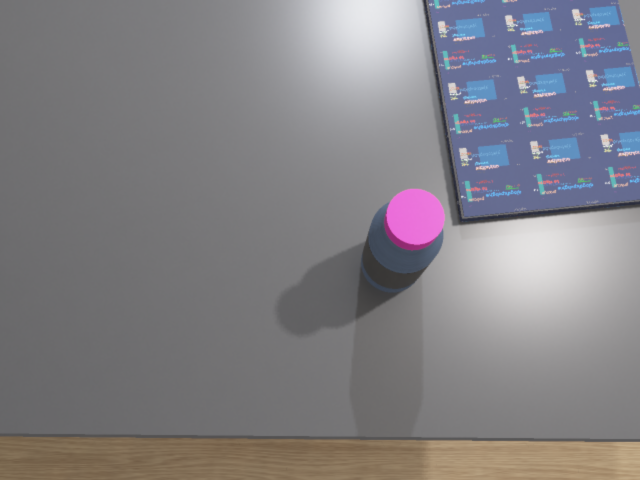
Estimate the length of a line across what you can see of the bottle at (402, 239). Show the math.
True size ≈ 4.0 cm
Edges: (373, 218), (431, 261)
Size in pixels = √((431 - 373)² + (261 - 218)²) = 72 px
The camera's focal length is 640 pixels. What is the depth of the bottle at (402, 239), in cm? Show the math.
Distance from the camera = focal length × true size / size in pixels = 640 × 4.0 / 72 = 35.6 cm
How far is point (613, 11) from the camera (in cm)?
47.3
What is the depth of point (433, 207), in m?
0.332
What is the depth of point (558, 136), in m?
0.448
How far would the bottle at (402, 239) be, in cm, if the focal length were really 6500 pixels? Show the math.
Distance from the camera = focal length × true size / size in pixels = 6500 × 4.0 / 72 = 361.1 cm
